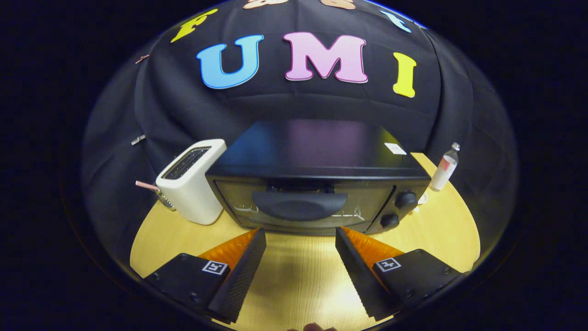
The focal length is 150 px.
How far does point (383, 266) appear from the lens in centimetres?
6.1

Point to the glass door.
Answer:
(241,205)

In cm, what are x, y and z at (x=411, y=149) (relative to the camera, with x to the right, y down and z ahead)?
(76.2, -17.0, 79.6)

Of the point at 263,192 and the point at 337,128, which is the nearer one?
the point at 263,192

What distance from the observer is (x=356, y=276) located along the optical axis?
75mm

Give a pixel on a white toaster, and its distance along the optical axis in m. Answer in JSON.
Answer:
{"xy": [193, 184], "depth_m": 0.238}

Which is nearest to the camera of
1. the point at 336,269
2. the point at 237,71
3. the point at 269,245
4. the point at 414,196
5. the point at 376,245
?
the point at 376,245

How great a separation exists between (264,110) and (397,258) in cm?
71.2

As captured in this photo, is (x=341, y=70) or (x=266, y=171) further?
(x=341, y=70)

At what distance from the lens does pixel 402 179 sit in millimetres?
157

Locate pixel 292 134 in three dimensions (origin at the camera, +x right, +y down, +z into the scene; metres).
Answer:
(-0.011, -0.078, 0.272)

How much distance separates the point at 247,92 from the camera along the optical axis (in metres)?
0.560

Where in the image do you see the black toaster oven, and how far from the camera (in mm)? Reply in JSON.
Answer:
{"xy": [317, 184], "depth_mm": 171}

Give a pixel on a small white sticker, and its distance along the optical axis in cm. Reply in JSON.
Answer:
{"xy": [395, 148], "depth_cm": 22.0}

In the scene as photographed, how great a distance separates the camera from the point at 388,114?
0.647 metres

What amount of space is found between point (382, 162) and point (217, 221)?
1.226ft

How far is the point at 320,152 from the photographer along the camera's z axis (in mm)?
212

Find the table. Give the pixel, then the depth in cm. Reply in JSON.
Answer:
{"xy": [298, 281], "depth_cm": 19.5}

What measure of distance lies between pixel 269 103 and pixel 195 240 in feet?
2.128

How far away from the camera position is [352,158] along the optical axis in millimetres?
195

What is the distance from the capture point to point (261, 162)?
0.193 meters

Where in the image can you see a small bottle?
(444, 168)

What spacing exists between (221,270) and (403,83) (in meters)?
0.984
